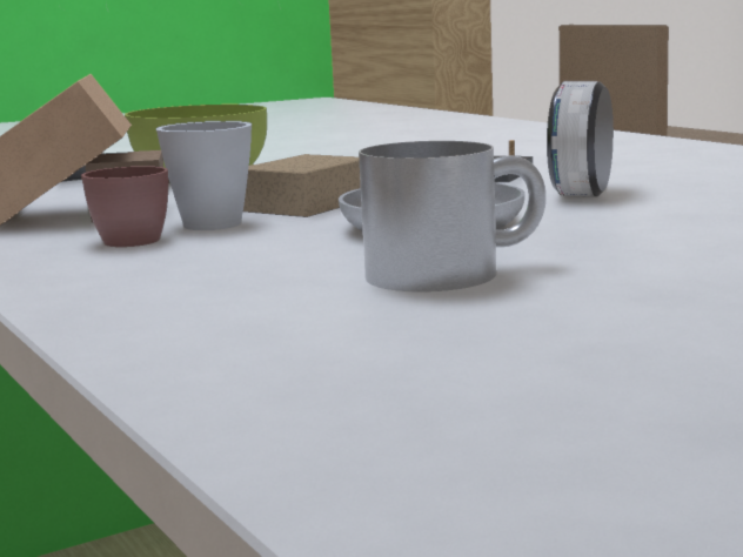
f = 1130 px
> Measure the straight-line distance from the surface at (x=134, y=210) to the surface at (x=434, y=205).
23 cm.
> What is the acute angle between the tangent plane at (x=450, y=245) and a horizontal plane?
90 degrees.
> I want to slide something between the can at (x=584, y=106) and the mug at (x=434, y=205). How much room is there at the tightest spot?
18 cm.
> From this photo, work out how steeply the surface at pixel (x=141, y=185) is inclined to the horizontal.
88 degrees.
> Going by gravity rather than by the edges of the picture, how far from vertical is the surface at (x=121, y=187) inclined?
3 degrees.
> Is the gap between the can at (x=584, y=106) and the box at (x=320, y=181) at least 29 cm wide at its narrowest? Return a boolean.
False
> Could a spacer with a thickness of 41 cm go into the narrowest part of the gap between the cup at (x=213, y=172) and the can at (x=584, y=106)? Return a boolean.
False
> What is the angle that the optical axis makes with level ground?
14 degrees.
